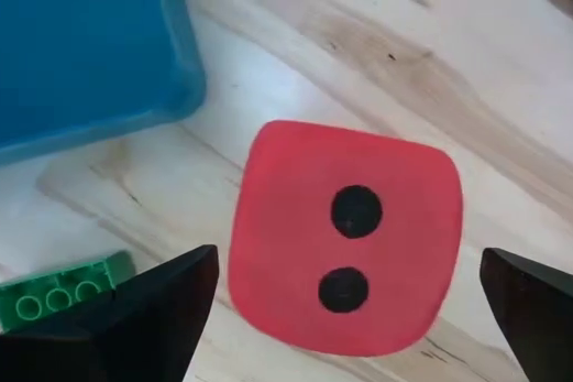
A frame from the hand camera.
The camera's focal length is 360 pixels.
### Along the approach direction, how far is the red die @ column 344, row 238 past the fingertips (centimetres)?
1.5

